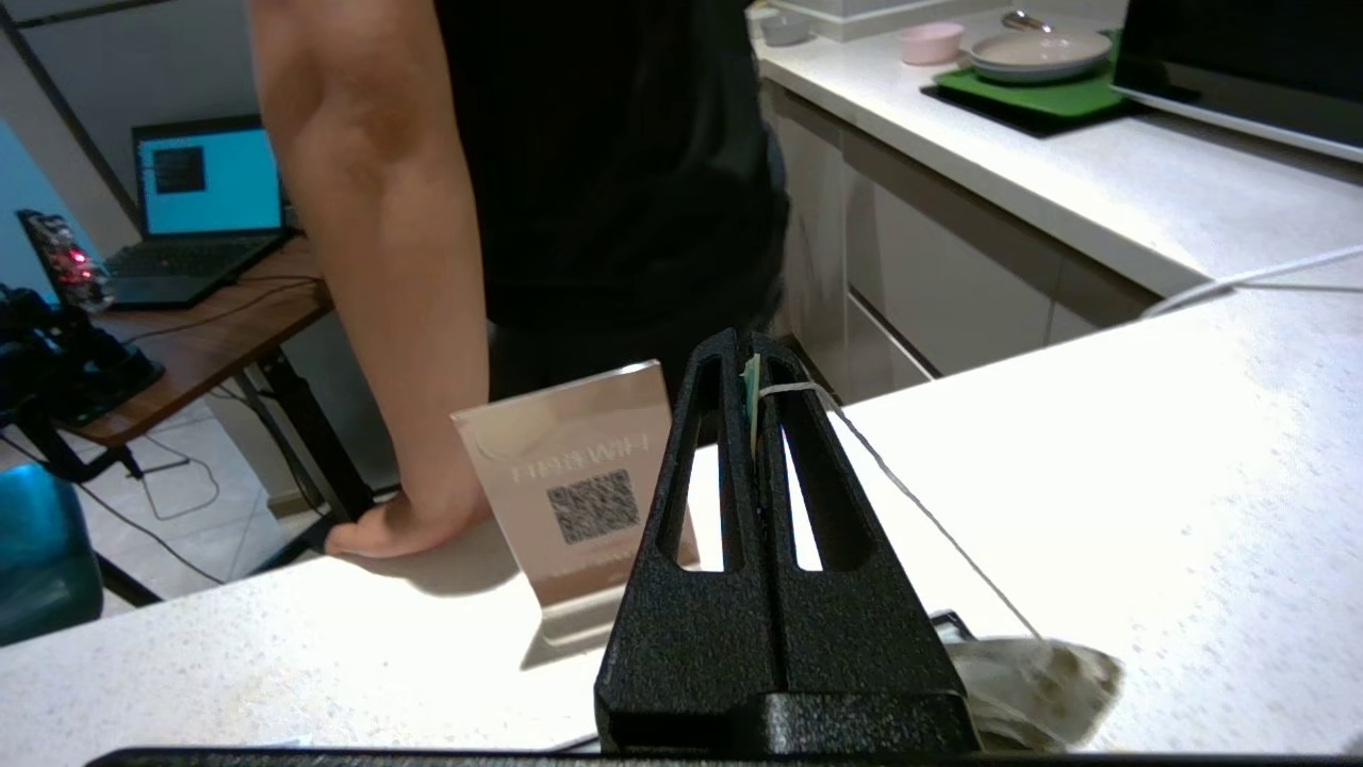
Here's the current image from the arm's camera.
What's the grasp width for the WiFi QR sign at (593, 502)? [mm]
~43 mm
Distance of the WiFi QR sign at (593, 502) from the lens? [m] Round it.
~0.38 m
